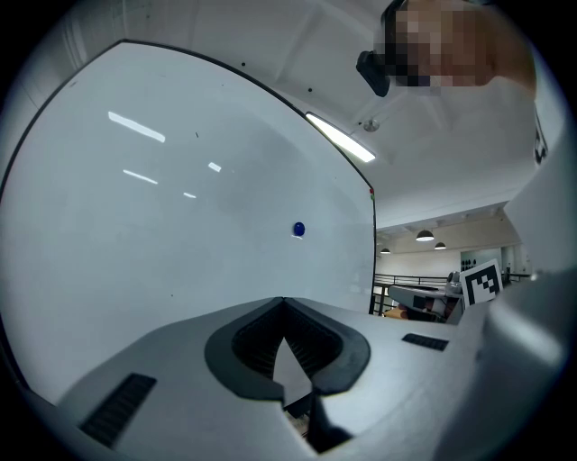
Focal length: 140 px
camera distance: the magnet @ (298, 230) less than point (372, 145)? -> Yes
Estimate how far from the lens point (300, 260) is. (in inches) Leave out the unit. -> 11.4
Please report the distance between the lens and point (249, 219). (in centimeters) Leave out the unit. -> 22.5
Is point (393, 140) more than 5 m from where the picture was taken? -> No
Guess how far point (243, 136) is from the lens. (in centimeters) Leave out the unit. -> 22.6
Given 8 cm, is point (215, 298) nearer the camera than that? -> No
